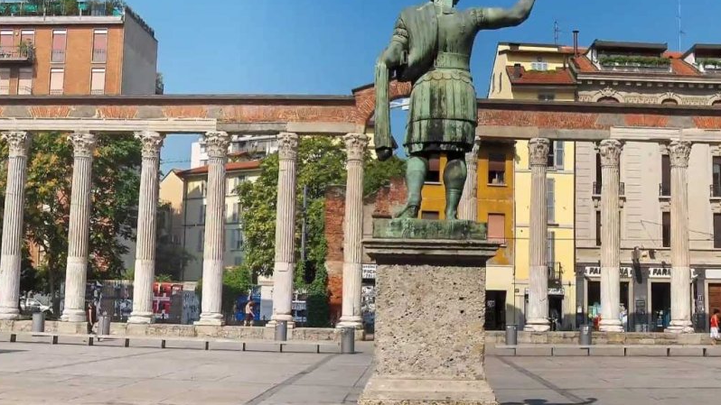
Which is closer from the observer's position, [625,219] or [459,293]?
[459,293]

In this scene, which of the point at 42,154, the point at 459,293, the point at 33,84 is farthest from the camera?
the point at 33,84

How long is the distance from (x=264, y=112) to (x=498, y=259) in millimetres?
18384

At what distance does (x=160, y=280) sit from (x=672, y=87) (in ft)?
133

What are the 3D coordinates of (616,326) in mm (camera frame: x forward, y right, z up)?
(31404, 10119, -4927)

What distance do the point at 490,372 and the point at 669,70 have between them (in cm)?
3414

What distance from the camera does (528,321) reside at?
31.5m

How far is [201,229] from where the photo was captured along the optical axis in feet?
248

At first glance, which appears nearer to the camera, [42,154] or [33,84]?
[42,154]

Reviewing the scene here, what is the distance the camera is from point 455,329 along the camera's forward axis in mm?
7743

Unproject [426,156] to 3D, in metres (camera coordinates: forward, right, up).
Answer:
(8.48, 0.70, 0.49)

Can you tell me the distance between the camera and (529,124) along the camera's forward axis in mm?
32674

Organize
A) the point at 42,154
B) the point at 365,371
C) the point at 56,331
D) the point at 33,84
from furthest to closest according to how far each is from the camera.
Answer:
the point at 33,84 > the point at 42,154 > the point at 56,331 > the point at 365,371

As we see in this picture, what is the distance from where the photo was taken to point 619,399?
1334cm

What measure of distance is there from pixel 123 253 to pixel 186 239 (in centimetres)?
3001

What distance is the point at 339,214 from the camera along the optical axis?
46.1 metres

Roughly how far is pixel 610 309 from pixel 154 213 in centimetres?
1898

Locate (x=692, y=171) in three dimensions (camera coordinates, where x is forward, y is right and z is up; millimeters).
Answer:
(46677, 19428, 1795)

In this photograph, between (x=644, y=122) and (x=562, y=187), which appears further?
(x=562, y=187)

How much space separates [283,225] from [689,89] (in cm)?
2723

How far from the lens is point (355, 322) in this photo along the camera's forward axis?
102 feet

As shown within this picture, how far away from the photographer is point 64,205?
148 feet

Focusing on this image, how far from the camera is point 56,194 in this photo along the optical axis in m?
44.1
